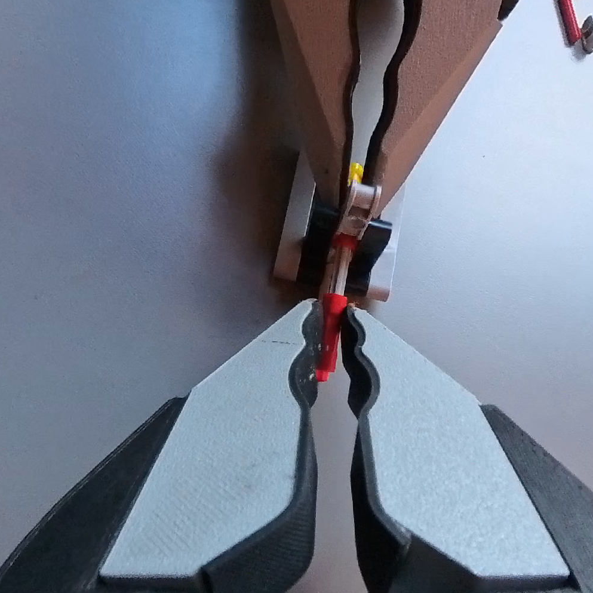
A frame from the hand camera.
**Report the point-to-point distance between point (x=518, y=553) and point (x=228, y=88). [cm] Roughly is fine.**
The real-world distance between point (x=518, y=553) and point (x=228, y=88) is approximately 18 cm.

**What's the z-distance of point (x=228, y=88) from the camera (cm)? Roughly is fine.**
In this image, the depth of point (x=228, y=88) is roughly 19 cm.

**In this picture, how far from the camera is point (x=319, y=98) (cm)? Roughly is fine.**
Relative to the camera, point (x=319, y=98) sits at a depth of 14 cm.

